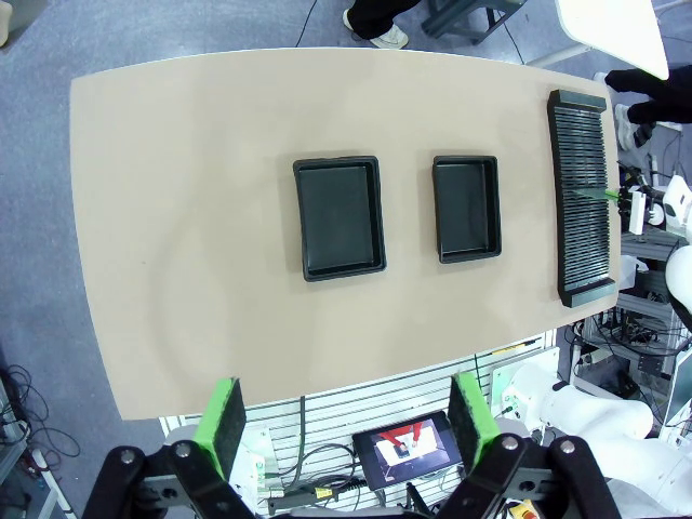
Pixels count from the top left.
**How far does pixel (622, 322) lie from the point of view of this shot? A rough figure will do.**
Around 1.77 metres.

**How far is pixel (172, 187) from where the picture was taken? A rough figure will do.**
Around 0.56 metres.

**how far away is pixel (172, 187) from pixel (622, 322)
A rough figure will do.**
Around 2.22 metres.

**Say how far pixel (317, 378) is from pixel (617, 409). A rough figure will do.**
Around 0.67 metres.

**Is pixel (337, 216) nearer than 1 metre to the camera or not? Reply YES or NO.**
YES.

**Estimate, in the real 3D scene, the distance from pixel (337, 216) to pixel (570, 85). A rough figure will do.**
Around 0.64 metres.

